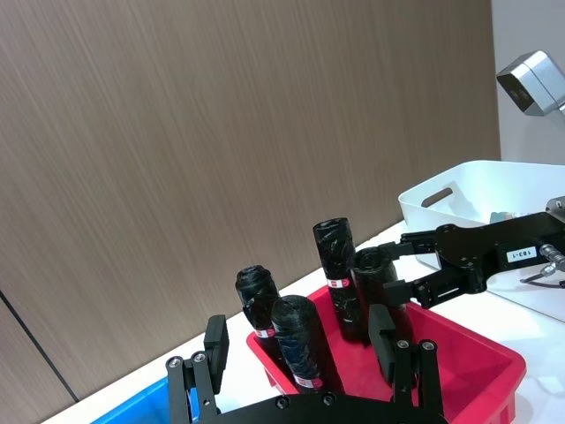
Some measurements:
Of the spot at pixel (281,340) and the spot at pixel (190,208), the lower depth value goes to the spot at pixel (281,340).
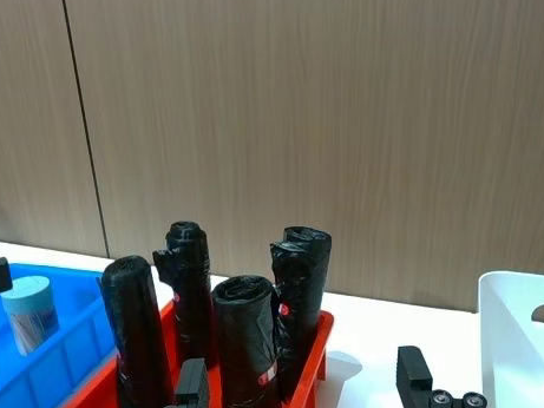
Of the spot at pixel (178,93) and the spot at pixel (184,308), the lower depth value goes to the spot at pixel (184,308).
